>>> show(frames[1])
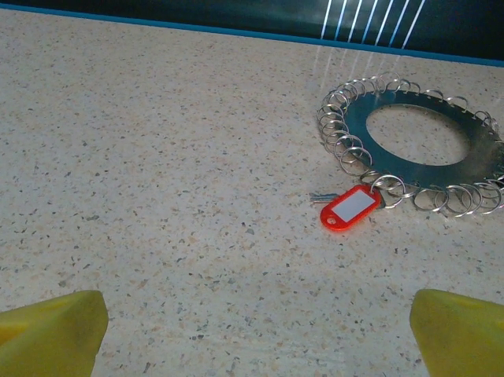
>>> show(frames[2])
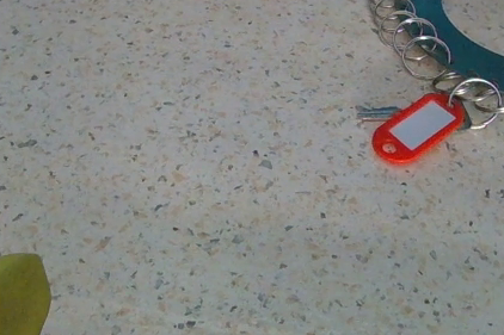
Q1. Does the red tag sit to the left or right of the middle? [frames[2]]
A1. right

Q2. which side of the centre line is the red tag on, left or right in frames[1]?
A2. right

